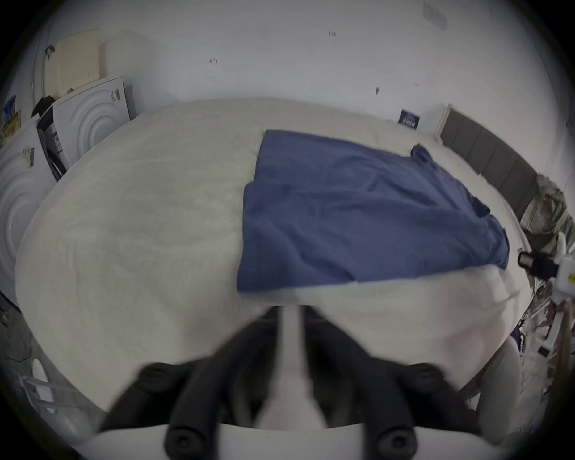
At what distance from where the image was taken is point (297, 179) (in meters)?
0.25

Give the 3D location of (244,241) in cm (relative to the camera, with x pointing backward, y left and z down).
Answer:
(-18.0, 4.5, 1.2)

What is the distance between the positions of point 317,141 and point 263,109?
353 millimetres

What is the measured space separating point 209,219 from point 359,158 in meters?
0.30

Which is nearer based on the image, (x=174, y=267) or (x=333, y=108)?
(x=174, y=267)

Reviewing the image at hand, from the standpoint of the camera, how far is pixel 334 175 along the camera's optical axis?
272 millimetres

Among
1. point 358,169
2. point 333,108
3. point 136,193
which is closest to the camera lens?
point 136,193

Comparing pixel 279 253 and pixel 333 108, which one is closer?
pixel 279 253

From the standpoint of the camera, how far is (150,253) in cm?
15.5

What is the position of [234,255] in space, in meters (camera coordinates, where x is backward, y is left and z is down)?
(-0.169, 0.053, 0.026)

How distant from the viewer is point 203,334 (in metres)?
0.12

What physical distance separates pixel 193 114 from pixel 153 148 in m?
0.28

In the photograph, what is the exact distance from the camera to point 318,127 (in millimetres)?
443

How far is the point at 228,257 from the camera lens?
16.7cm

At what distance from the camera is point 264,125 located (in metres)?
0.41

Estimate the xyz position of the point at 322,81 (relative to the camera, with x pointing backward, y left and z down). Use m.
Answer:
(-0.752, -0.200, -0.843)

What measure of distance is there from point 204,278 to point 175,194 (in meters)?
0.14

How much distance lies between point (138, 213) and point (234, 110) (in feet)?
1.72

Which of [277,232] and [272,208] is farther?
[272,208]

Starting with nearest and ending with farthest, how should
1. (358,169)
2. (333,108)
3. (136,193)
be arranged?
(136,193) → (358,169) → (333,108)

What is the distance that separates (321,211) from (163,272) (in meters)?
0.20

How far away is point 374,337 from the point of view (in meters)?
0.13

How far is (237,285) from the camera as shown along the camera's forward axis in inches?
5.88
